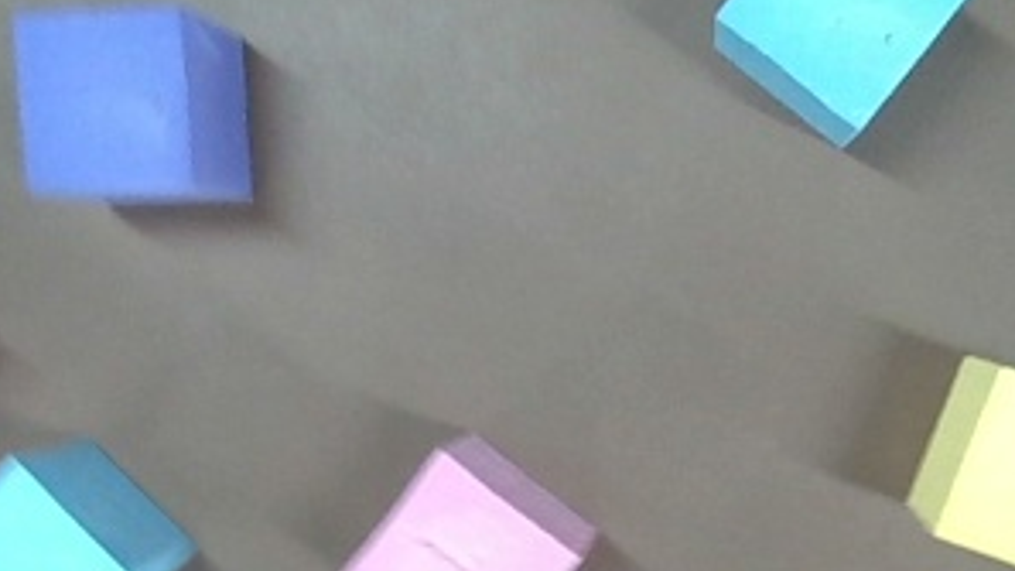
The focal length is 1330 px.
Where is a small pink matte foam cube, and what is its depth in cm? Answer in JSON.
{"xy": [480, 548], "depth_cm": 45.9}
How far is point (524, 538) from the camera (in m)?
0.457
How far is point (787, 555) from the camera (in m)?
0.510
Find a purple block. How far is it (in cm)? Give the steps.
Pixel: (128, 87)
Endpoints: (17, 109), (246, 101)
Size in pixels = √((246 − 17)² + (109 − 101)²) = 229 px
Physical size ≈ 7.9 cm
Distance from the camera = focal length × physical size / size in pixels = 1330 × 7.9 / 229 = 45.9 cm
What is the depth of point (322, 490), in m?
0.523
